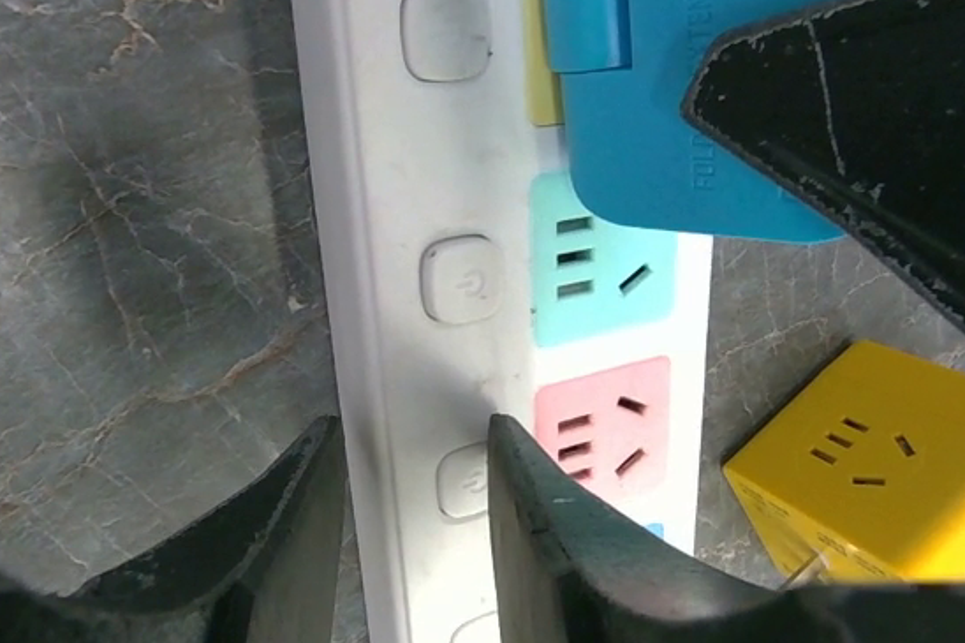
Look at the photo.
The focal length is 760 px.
> Is the white power strip at column 434, row 155 at a distance of at most 99 millimeters from the gripper's fingertips, in a straight line?
Yes
> Horizontal position check: is the white power strip at column 434, row 155 right or left of the yellow cube at column 906, row 476 in the image?
Left
> The yellow cube at column 906, row 476 is fixed. To meet it, should the white power strip at column 434, row 155 go farther from the camera or closer to the camera? Reply with one of those two words.
Farther
